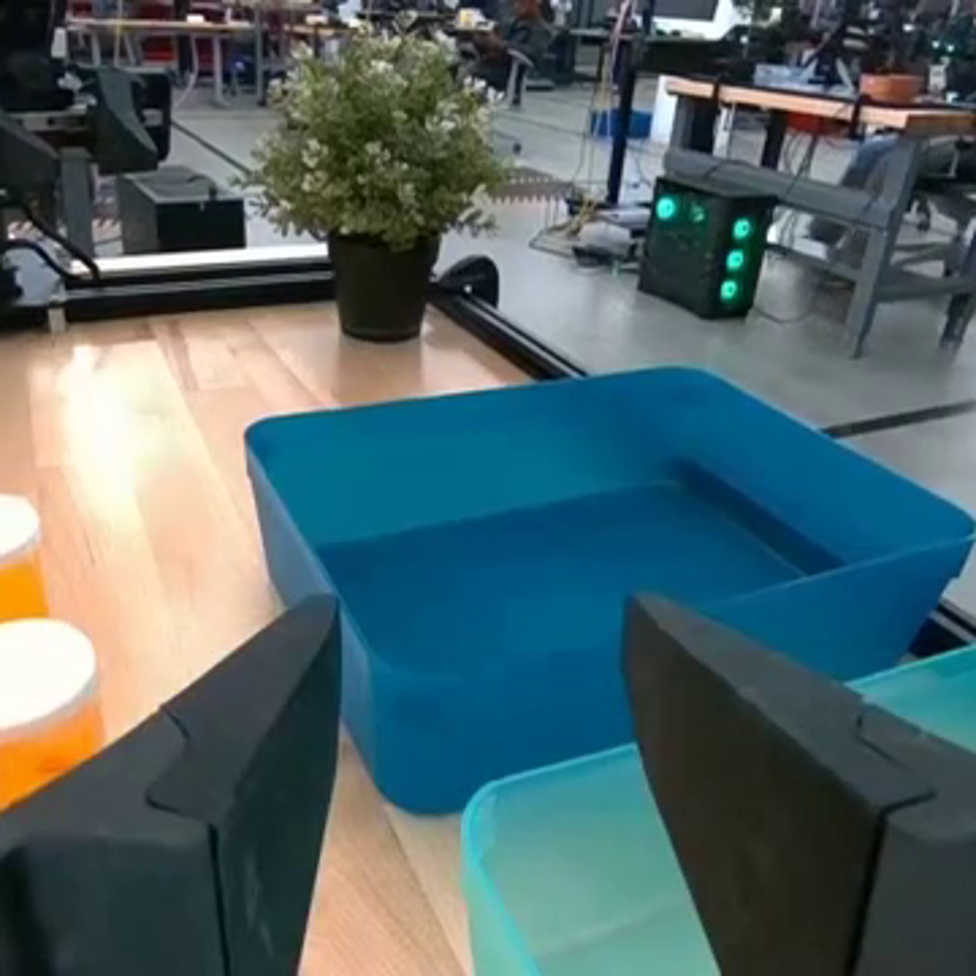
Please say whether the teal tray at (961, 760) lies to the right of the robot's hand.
Yes

